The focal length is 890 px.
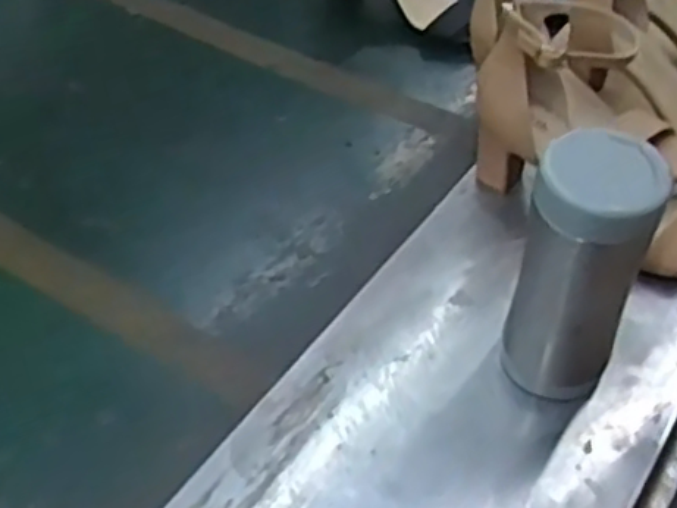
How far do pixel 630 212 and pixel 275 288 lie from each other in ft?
1.023

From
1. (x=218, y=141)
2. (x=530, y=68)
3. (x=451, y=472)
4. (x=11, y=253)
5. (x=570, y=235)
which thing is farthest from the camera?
(x=218, y=141)

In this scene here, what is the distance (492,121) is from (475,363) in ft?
0.607

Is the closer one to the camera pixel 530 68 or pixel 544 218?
pixel 544 218

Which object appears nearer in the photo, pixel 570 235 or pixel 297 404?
pixel 570 235

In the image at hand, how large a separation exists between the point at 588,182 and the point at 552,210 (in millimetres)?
25

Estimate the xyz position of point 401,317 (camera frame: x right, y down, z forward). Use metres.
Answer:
(0.044, 0.044, 0.618)

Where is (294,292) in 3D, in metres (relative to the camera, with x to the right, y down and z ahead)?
(-0.033, 0.030, 0.682)

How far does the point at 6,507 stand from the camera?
569 millimetres

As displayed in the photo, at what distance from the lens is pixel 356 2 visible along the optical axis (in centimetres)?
98.4

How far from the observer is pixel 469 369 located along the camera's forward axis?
1.932 feet

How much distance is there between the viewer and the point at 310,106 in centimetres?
84.3

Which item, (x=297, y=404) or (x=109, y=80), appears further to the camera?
(x=109, y=80)

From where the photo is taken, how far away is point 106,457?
0.585 metres

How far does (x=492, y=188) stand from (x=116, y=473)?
349 mm

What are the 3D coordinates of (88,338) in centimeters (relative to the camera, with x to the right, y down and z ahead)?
(-18.0, 6.1, 65.3)

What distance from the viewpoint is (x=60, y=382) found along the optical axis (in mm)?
630

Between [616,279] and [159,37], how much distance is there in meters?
0.585

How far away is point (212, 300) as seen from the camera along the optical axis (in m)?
0.683

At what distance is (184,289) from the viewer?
69.2 centimetres

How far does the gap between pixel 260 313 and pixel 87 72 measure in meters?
0.349

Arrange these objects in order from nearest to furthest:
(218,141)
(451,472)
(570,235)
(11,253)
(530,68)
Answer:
1. (570,235)
2. (451,472)
3. (530,68)
4. (11,253)
5. (218,141)

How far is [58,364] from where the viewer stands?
0.639 metres
